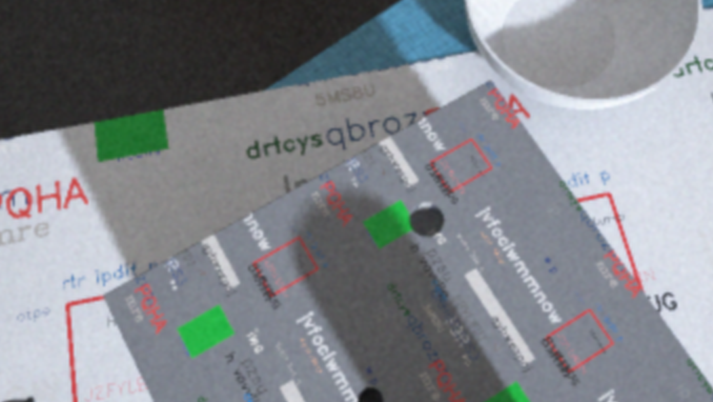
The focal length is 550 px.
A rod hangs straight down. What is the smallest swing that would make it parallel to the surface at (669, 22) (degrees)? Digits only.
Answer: 32
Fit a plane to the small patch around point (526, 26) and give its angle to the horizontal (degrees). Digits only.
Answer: 0
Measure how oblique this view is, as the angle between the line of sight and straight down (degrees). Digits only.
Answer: 17
